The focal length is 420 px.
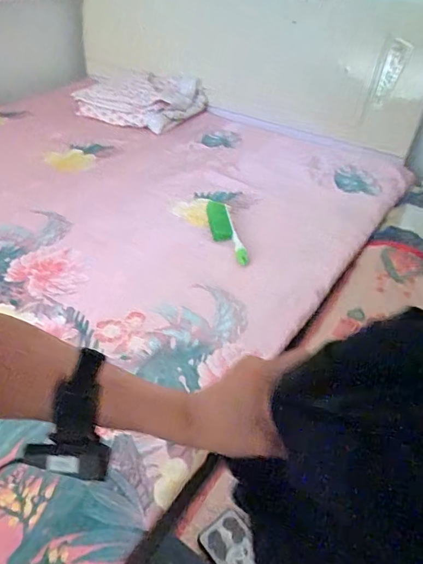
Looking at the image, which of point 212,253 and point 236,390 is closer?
point 236,390

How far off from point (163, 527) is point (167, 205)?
40.50 inches

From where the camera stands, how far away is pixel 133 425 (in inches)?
14.74

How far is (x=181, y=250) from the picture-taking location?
132.4cm

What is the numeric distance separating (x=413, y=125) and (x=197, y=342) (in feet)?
5.095

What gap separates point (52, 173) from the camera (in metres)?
1.790

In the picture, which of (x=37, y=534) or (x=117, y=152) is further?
(x=117, y=152)

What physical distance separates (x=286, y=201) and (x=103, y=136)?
0.881 m

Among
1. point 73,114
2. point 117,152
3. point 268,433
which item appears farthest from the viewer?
point 73,114

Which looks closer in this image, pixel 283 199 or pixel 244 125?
pixel 283 199

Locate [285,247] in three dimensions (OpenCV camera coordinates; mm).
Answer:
(226, -106, 1283)

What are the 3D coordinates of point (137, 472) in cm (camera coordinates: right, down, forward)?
(-12.5, 32.1, 70.9)

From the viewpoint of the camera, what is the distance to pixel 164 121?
1.785 metres

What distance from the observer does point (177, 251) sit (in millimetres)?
1320

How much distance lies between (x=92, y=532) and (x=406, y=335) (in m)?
0.577

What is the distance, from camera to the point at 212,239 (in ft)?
4.225

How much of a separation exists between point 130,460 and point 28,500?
0.167m

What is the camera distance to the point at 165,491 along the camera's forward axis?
698 mm

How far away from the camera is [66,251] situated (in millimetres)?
1166

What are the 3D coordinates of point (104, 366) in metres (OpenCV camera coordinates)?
(-0.097, 0.077, 0.379)

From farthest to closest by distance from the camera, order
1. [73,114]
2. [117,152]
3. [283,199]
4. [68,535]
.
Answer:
[73,114] → [117,152] → [283,199] → [68,535]

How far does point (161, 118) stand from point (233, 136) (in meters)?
0.320

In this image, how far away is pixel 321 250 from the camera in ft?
4.221
